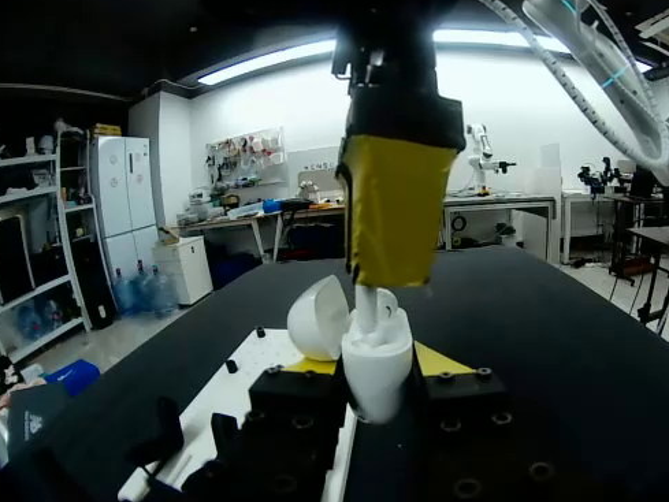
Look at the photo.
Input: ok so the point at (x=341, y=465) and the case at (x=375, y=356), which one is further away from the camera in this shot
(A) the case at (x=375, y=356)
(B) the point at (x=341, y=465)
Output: (B)
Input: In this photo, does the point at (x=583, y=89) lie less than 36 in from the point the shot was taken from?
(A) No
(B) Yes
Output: (A)
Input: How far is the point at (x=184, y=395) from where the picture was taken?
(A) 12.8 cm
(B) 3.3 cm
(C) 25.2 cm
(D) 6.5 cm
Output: (C)
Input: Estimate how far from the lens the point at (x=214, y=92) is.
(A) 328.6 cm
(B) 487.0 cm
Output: (A)
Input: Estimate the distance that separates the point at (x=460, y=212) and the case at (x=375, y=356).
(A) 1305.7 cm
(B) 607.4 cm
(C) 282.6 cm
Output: (C)
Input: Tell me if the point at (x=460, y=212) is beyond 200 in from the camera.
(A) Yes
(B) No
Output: (B)
